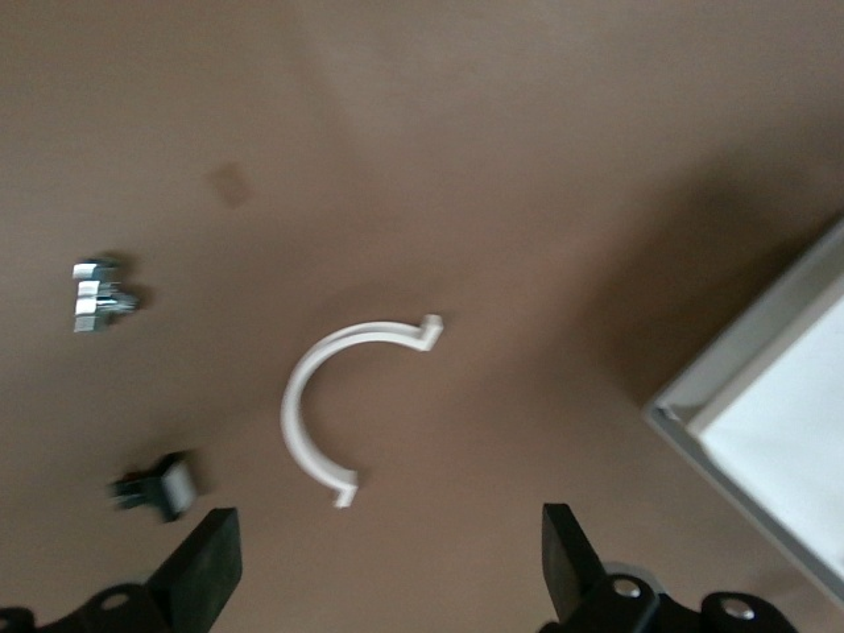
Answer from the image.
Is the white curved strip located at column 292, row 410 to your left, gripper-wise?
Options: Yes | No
Yes
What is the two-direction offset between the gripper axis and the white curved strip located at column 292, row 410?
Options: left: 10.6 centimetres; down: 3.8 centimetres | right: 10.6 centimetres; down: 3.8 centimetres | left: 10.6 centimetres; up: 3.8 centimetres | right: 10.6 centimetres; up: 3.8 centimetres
left: 10.6 centimetres; down: 3.8 centimetres
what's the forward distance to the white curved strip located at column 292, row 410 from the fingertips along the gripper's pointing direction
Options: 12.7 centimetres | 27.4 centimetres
27.4 centimetres
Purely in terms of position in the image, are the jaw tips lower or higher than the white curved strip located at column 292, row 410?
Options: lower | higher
lower
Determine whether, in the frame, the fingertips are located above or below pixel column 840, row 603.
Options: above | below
above
